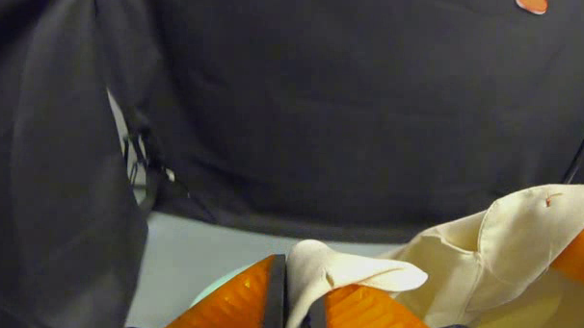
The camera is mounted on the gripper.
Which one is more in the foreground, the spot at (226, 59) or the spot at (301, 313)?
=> spot at (301, 313)
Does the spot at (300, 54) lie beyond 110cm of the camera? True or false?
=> false
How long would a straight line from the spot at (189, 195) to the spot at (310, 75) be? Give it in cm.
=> 67.7
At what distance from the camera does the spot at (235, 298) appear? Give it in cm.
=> 10.8
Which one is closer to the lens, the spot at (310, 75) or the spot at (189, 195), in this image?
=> spot at (310, 75)
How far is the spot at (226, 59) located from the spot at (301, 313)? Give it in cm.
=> 71.8
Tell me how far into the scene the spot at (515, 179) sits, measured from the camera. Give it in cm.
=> 86.5
